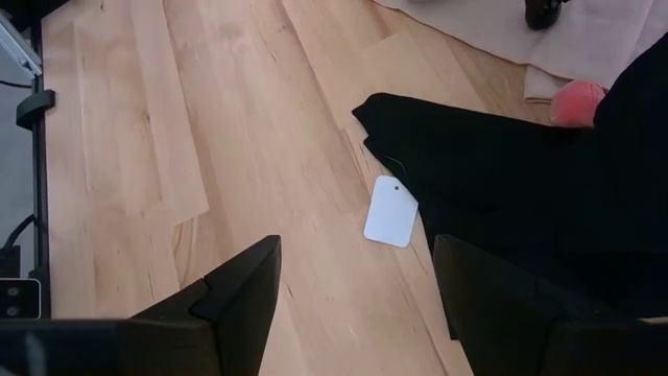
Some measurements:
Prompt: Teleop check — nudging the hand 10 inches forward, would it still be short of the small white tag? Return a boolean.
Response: false

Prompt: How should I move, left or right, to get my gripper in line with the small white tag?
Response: right

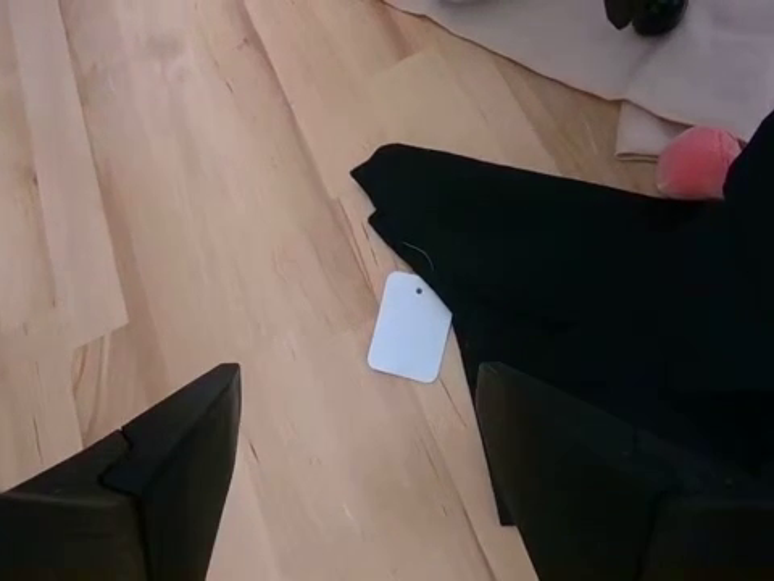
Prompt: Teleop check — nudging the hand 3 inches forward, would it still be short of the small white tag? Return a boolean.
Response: true

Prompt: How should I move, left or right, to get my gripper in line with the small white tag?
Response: right

